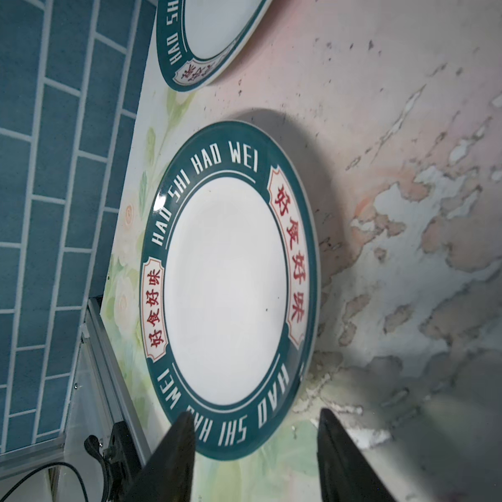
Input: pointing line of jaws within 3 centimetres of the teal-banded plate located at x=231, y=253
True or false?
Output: True
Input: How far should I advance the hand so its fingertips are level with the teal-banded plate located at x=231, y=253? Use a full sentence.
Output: Projected onto the approach axis, the distance from the fingertips to the teal-banded plate located at x=231, y=253 comes to 10.0 centimetres.
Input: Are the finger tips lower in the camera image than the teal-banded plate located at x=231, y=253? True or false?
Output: True.
